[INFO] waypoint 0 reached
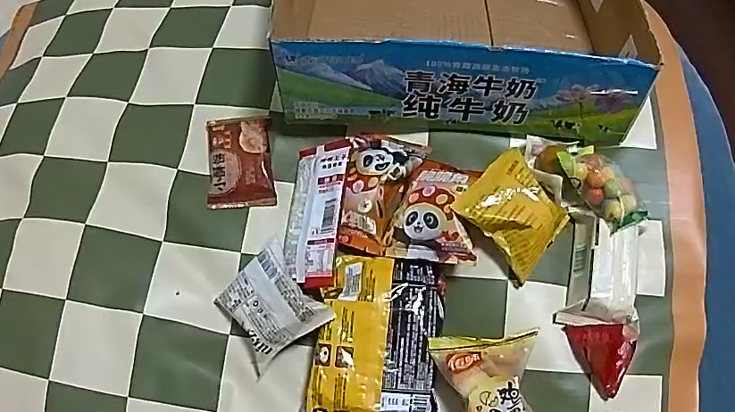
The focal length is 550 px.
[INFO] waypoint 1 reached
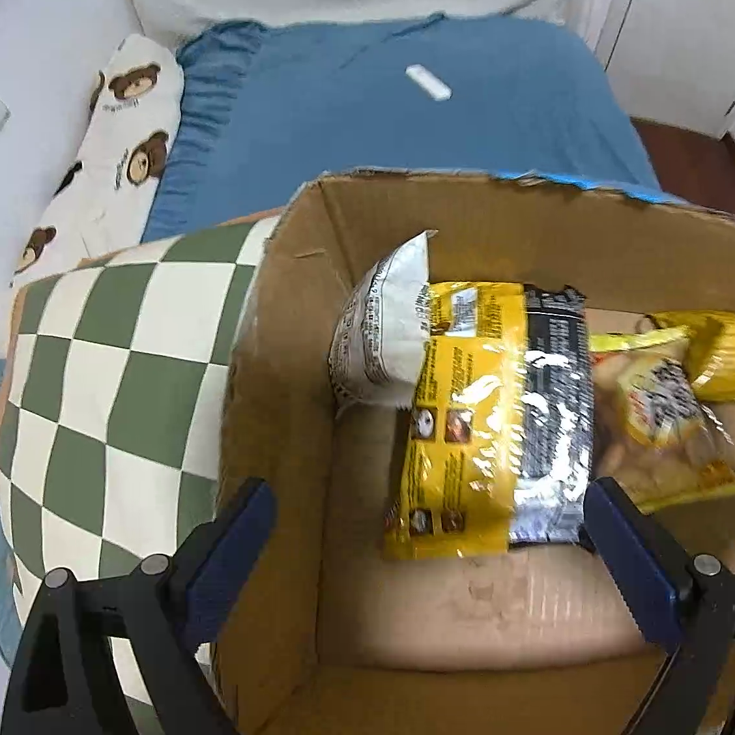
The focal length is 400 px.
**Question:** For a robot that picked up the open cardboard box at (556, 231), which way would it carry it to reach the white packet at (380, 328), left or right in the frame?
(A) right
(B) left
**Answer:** (B) left

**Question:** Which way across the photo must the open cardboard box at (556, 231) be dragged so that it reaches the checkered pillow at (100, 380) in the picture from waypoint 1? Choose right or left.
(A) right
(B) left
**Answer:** (B) left

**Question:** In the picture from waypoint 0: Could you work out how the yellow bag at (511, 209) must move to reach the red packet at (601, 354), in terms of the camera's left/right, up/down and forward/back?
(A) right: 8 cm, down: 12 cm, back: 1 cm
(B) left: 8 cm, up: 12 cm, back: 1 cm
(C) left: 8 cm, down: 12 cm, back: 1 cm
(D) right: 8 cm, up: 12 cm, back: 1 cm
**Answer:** (A) right: 8 cm, down: 12 cm, back: 1 cm

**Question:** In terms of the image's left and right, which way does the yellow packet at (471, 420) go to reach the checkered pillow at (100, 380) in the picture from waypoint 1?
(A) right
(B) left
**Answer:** (B) left

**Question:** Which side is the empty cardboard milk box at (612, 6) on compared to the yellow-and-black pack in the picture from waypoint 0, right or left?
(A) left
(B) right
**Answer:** (B) right

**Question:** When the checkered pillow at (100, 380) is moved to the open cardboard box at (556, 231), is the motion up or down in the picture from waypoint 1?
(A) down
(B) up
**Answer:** (B) up

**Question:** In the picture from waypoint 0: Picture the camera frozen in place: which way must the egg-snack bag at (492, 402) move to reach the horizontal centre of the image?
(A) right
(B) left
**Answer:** (B) left

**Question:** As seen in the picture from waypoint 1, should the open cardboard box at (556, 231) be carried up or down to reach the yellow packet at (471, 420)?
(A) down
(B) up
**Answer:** (A) down

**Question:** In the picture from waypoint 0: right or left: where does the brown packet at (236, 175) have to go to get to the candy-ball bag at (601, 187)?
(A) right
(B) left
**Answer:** (A) right

